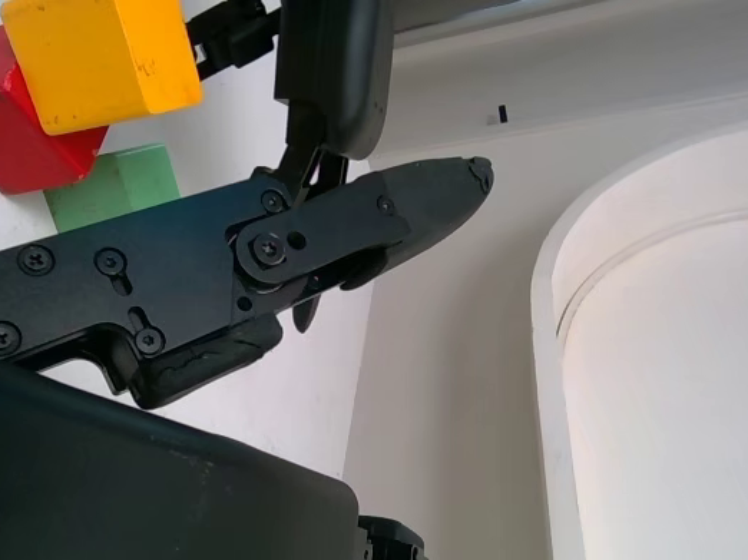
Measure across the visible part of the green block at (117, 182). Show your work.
Physical size ≈ 6.7 cm
Opposite edges: (48, 203), (172, 167)
Size in pixels = √((172 - 48)² + (203 - 167)²) = 129 px
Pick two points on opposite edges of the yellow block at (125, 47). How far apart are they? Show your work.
Physical size ≈ 6.5 cm
Opposite edges: (22, 70), (186, 35)
Size in pixels = √((186 - 22)² + (70 - 35)²) = 168 px
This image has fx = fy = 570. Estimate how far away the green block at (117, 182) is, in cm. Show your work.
Depth = focal length × physical size / size in pixels = 570 × 6.7 / 129 = 29.6 cm
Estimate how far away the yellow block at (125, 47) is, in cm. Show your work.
Depth = focal length × physical size / size in pixels = 570 × 6.5 / 168 = 22.1 cm
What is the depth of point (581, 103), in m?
1.04
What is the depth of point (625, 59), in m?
1.07
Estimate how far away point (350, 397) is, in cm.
79.8
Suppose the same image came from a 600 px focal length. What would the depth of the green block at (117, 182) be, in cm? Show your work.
Depth = focal length × physical size / size in pixels = 600 × 6.7 / 129 = 31.2 cm
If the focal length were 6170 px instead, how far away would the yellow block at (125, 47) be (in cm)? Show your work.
Depth = focal length × physical size / size in pixels = 6170 × 6.5 / 168 = 238.7 cm
